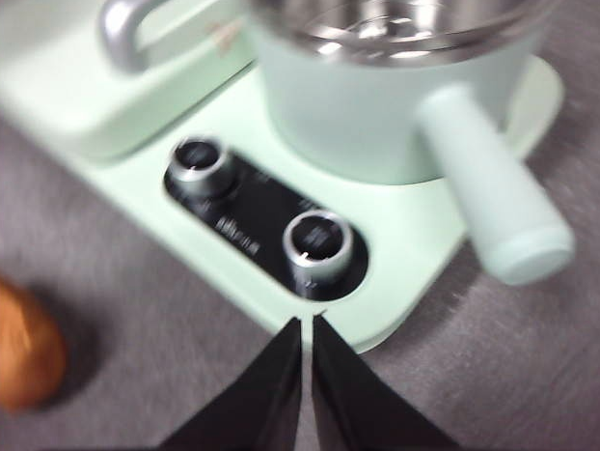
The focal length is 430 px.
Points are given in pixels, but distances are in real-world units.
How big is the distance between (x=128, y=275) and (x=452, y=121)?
22.1 cm

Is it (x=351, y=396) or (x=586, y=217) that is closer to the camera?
(x=351, y=396)

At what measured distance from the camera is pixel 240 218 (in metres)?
0.240

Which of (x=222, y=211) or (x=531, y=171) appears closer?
(x=222, y=211)

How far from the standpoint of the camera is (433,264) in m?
0.220

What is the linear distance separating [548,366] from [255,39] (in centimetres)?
23.9

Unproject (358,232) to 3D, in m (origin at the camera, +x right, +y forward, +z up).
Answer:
(0.031, 0.230, -0.004)

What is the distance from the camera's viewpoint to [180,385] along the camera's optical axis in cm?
24.9

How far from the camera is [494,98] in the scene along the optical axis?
0.675 ft

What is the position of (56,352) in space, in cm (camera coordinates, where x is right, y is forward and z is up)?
(-13.4, 24.1, -7.0)

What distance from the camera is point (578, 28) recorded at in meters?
0.405

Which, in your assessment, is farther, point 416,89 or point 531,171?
point 531,171

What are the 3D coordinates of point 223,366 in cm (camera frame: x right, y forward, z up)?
(-4.4, 25.3, -8.2)

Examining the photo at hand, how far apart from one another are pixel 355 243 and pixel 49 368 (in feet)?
0.579

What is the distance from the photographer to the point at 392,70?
0.182m

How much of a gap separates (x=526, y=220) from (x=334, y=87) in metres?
0.101

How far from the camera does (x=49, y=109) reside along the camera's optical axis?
0.836ft

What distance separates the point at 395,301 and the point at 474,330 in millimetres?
76

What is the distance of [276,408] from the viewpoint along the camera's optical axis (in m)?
0.079

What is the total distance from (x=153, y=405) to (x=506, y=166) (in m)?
0.217

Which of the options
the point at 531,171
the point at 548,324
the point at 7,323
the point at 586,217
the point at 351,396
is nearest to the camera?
the point at 351,396

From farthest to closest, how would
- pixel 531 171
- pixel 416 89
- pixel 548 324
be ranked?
pixel 531 171 > pixel 548 324 > pixel 416 89

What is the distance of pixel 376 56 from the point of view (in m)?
0.180
